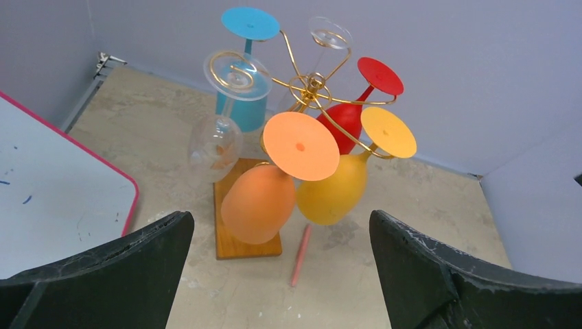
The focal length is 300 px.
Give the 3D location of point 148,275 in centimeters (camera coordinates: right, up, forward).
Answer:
(-5.1, -3.8, 10.3)

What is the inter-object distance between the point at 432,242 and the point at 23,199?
0.437 m

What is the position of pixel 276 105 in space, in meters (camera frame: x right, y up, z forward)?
(-0.051, 0.166, 0.789)

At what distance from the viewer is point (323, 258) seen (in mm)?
602

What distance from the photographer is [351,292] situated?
58.5 centimetres

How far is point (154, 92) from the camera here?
672mm

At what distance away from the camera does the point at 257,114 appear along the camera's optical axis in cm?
46.9

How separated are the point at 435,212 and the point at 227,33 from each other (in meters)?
0.695

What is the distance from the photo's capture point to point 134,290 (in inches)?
3.70

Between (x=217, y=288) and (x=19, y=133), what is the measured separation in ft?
1.145

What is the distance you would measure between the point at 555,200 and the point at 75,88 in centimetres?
119.7

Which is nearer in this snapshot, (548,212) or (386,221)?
(386,221)

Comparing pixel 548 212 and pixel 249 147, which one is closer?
pixel 249 147

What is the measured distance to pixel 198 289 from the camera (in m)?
0.485

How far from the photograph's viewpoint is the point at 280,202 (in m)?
0.323

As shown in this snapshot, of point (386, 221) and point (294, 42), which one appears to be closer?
point (386, 221)

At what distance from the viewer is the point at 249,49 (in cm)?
40.5
